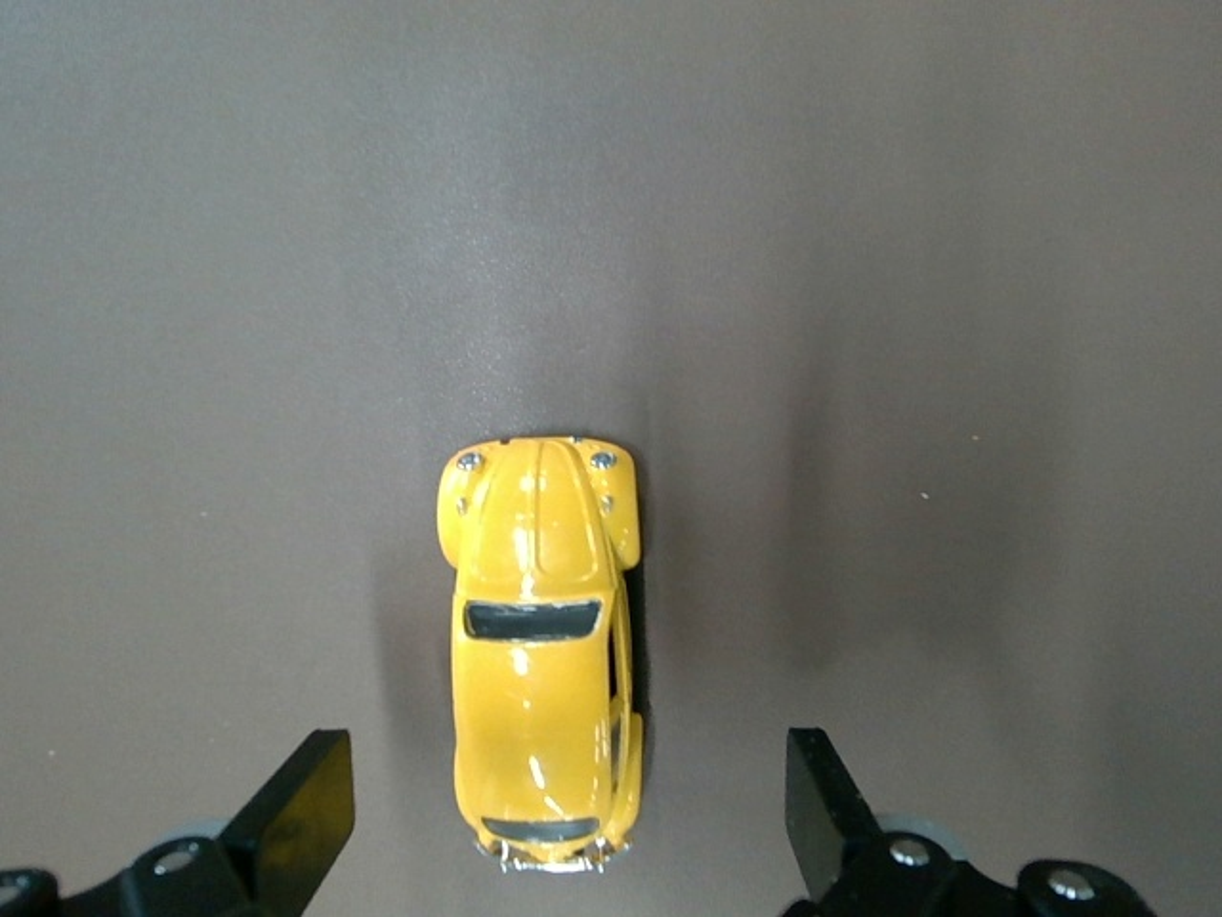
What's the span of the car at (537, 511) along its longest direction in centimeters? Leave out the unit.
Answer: 10
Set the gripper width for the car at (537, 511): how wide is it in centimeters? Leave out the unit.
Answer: 4
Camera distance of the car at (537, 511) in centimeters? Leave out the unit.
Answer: 15
